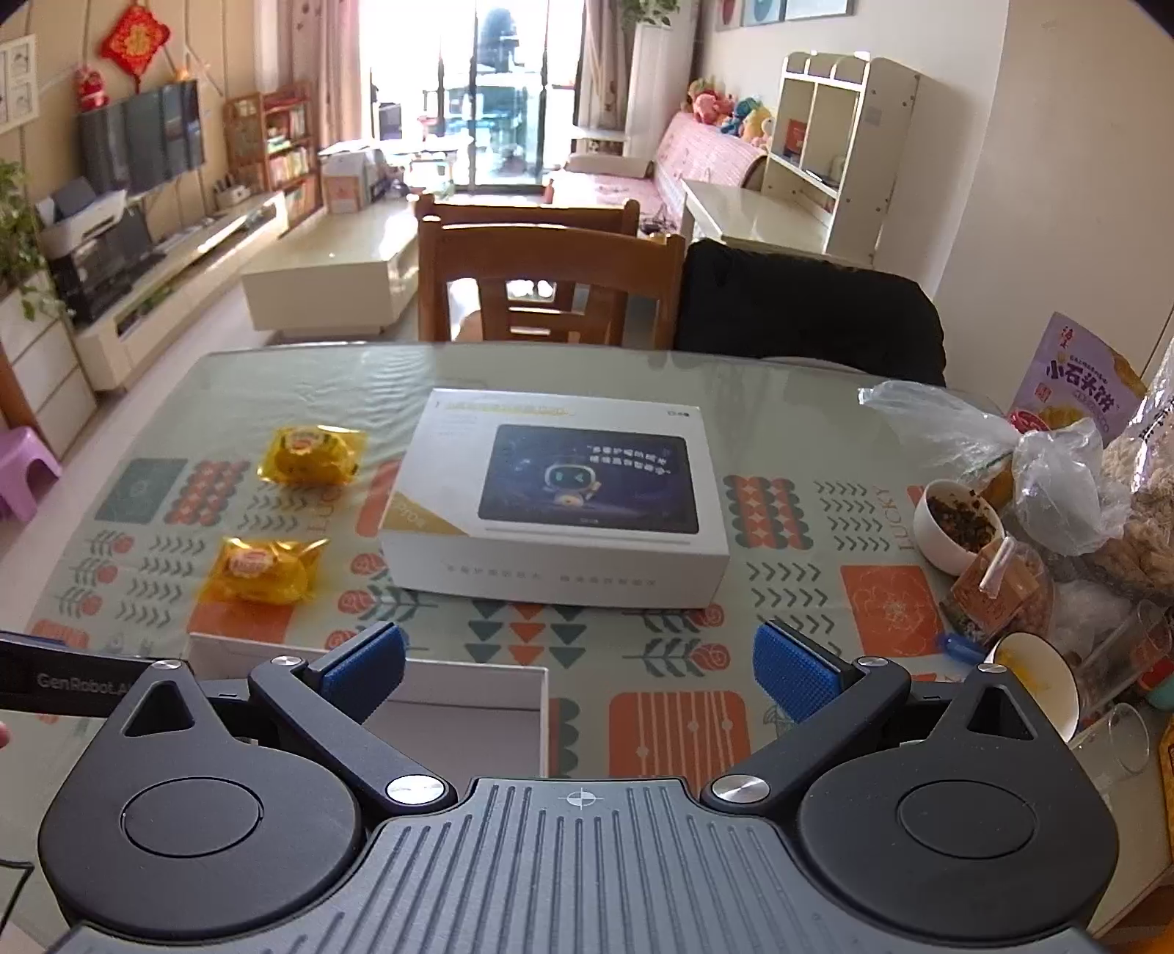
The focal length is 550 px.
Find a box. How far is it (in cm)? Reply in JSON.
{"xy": [527, 498], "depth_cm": 39.8}
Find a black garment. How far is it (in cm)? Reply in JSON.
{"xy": [743, 303], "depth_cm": 73.9}
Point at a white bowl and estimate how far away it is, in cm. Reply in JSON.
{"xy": [931, 538], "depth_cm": 44.5}
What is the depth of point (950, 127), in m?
0.777
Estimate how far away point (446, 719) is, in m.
0.337
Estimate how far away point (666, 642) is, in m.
0.402
